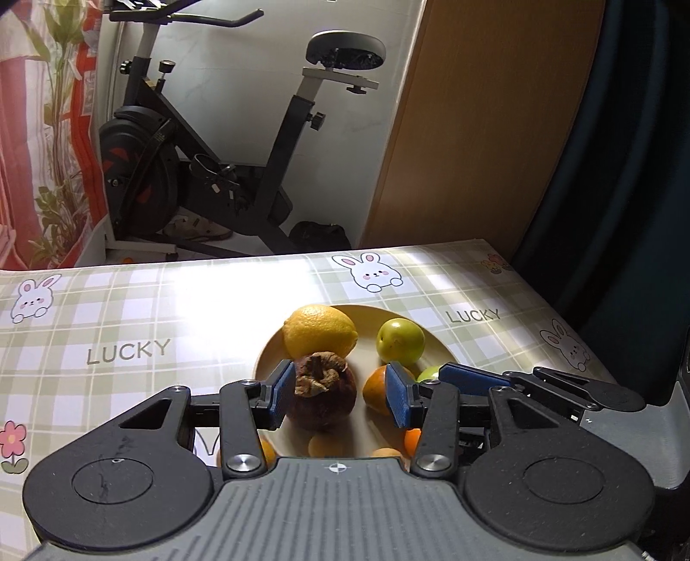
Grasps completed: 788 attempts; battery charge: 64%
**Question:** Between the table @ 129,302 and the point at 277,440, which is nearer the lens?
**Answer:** The point at 277,440 is closer to the camera.

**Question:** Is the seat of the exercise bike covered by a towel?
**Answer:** No, the seat of the exercise bike is not covered by a towel.

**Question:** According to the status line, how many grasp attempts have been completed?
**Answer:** 788 attempts

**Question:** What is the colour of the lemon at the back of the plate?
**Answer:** The lemon is yellow.

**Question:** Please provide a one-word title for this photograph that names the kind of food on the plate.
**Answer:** Fruit

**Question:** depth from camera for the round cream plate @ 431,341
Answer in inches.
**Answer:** The camera is 12.4 inches from the round cream plate @ 431,341.

